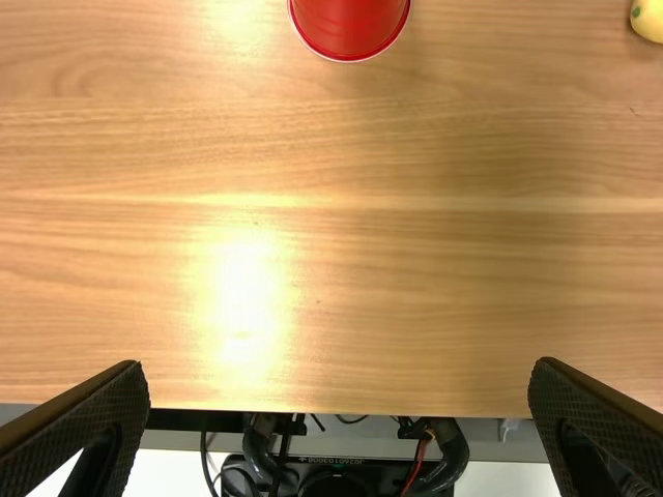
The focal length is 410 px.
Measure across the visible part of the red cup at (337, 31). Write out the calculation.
Actual size ≈ 7.7 cm
Edges: (298, 31), (400, 31)
Apparent size = 400 − 298 = 102 px
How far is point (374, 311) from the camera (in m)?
0.333
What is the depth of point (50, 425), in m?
0.060
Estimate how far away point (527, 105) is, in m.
0.318
